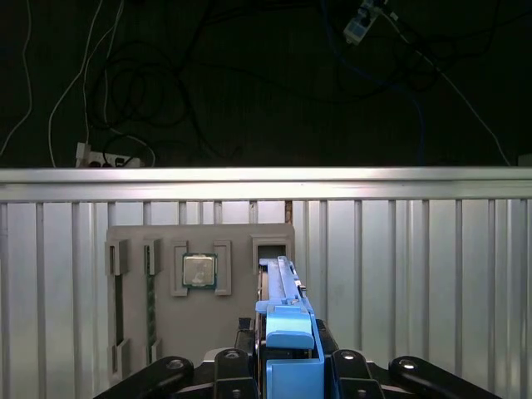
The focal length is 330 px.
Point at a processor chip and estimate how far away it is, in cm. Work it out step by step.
Pixel: (199, 270)
Opposite edges: (199, 253), (199, 288)
Span in pixels = 288 - 253 = 35 px
True span ≈ 3.7 cm
Distance = focal length × true span / span in pixels = 330 × 3.7 / 35 = 34.9 cm
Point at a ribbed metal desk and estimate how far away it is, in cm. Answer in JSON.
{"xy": [416, 274], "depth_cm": 37.9}
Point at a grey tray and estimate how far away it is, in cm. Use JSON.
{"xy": [238, 241], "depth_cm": 36.2}
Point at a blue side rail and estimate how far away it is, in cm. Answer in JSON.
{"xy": [290, 328], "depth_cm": 12.3}
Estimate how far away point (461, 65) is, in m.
1.21
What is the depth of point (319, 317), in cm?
37.5
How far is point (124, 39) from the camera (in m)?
1.19
